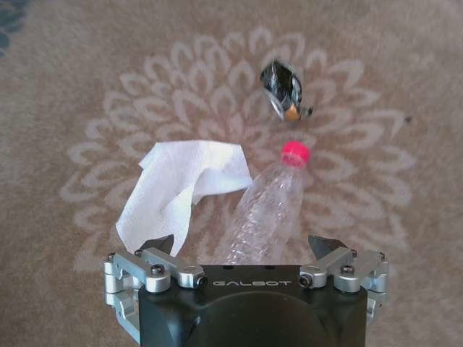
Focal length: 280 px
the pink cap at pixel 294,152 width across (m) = 0.031
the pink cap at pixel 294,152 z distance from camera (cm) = 31.4
